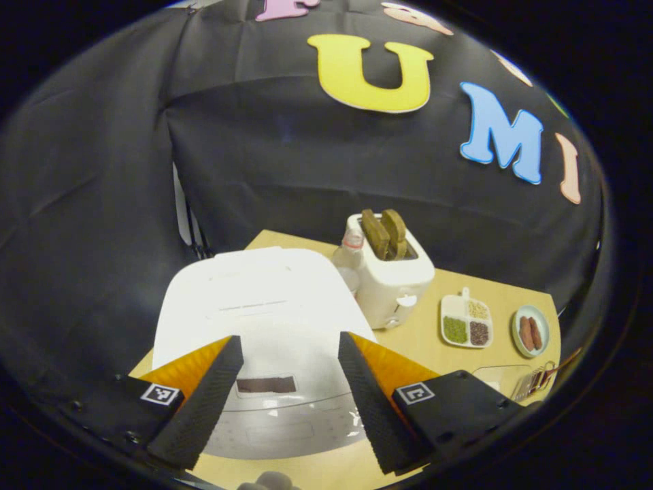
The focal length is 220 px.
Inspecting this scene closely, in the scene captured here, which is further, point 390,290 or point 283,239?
point 283,239

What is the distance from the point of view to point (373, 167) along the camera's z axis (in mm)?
398

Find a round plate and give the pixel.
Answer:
[530,331]

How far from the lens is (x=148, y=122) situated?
1.082 feet

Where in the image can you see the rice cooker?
(262, 320)

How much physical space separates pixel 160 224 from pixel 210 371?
23.35 inches

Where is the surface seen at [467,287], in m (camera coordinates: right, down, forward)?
(0.398, 0.126, 0.499)

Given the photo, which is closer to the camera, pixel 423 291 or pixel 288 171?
pixel 423 291

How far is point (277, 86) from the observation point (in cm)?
30.8

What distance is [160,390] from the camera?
2.10 inches

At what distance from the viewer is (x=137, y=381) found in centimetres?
5.2

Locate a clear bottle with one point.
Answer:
(349, 253)

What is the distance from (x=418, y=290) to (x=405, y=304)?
0.035 m

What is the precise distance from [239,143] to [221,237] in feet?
0.947

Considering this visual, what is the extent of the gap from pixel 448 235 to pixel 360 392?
0.475 m

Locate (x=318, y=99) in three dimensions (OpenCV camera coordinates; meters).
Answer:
(0.001, -0.311, 0.322)

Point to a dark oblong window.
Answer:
(265, 385)

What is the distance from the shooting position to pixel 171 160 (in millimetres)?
413

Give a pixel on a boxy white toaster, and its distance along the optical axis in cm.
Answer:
[391,279], 32.7 cm

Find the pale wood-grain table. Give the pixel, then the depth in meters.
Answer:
[432,340], 0.392 meters

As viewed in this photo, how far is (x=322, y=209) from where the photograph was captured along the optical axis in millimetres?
466

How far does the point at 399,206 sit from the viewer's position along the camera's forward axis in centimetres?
44.4
